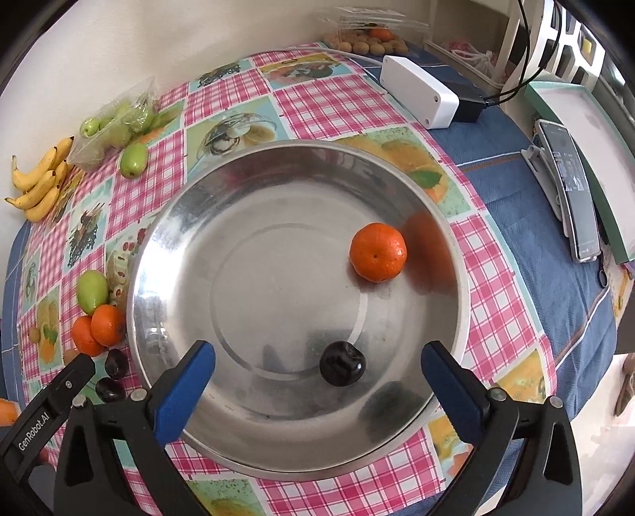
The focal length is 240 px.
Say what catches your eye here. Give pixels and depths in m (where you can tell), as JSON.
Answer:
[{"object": "steel plate", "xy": [190, 222], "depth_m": 0.178}, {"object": "dark cherry", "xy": [342, 363], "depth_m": 0.130}, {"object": "orange", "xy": [378, 252], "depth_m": 0.142}, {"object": "phone", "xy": [572, 186]}, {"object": "white box", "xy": [418, 91], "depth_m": 0.191}]

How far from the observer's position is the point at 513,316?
0.477ft

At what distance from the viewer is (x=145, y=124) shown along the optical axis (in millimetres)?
251

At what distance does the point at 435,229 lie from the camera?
14.2 cm

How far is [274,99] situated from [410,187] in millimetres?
215

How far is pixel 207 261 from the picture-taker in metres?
0.180

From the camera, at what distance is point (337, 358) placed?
0.132 metres

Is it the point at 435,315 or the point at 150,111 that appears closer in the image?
the point at 435,315

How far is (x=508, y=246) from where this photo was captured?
0.537ft

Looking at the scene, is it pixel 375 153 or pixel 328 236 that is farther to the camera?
pixel 375 153

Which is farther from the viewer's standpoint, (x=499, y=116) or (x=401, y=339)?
(x=499, y=116)

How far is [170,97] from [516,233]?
1.777 feet

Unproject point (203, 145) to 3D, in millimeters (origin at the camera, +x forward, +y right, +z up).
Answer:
(227, -127, 143)

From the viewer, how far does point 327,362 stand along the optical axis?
13.4cm

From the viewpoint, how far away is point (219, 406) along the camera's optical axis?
143 millimetres

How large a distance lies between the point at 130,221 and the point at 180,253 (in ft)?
0.344

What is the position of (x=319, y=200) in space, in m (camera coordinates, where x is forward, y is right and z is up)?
(0.187, 0.002, 0.057)

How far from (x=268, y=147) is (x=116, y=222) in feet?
0.668
